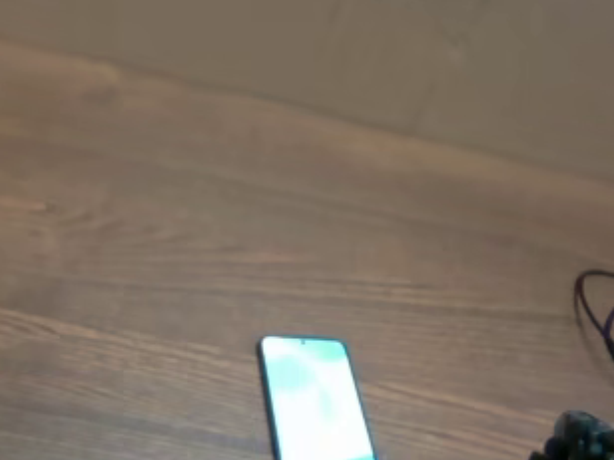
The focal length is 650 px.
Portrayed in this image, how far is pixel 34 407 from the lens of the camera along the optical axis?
0.423 metres

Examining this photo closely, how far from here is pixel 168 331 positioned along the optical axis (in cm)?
50.6

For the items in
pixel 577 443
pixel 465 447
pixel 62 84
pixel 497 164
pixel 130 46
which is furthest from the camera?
pixel 497 164

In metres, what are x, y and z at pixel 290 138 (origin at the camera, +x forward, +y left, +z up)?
(0.751, 0.022, 0.105)

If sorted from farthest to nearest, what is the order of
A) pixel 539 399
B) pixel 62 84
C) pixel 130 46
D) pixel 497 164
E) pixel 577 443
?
pixel 497 164
pixel 130 46
pixel 62 84
pixel 539 399
pixel 577 443

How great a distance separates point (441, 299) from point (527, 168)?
30.6 cm

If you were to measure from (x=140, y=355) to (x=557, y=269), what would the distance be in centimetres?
46.9

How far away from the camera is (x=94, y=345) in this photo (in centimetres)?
47.3

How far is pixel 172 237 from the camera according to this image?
1.900ft

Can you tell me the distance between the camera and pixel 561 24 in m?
0.765

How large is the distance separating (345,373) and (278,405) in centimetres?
6.9

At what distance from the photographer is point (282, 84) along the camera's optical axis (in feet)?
2.569

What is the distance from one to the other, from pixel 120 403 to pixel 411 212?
1.299 feet

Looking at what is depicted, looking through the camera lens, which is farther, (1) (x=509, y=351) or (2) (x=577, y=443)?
(1) (x=509, y=351)

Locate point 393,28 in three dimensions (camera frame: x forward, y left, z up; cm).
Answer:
(74.8, -9.3, 22.5)

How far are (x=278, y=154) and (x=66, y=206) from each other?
0.252 m

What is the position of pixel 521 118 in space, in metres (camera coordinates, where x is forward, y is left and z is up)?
(0.845, -0.255, 0.136)

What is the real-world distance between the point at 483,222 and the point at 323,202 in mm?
190

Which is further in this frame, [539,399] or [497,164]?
[497,164]

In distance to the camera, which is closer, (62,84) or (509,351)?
(509,351)

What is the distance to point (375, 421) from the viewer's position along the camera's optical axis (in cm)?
52.1

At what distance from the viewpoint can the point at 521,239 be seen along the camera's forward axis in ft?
2.492

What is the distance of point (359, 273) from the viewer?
63.1cm
